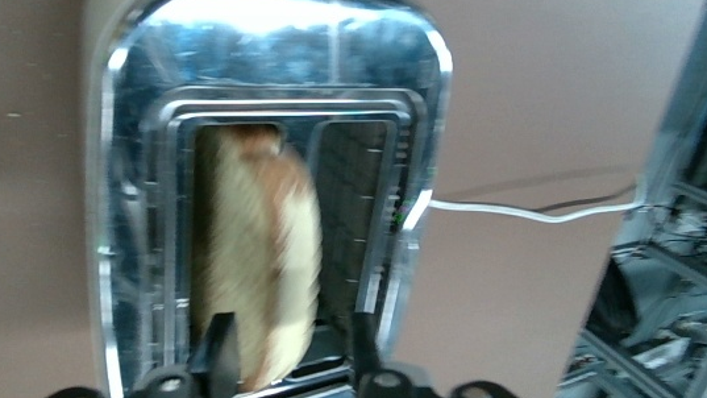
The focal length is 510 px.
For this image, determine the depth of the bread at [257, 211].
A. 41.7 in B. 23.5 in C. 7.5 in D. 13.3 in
C
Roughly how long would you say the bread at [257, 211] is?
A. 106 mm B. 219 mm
A
